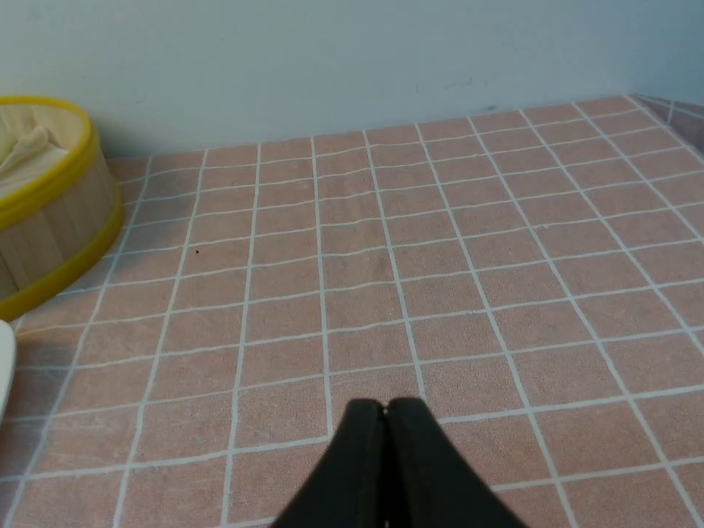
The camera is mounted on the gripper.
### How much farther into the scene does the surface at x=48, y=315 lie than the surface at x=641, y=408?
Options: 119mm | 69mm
119mm

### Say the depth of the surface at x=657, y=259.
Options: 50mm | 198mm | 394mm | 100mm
394mm

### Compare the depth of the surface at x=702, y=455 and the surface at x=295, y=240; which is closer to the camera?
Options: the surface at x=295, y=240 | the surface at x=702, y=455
the surface at x=702, y=455

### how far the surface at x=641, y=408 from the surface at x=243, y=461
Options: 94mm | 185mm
185mm

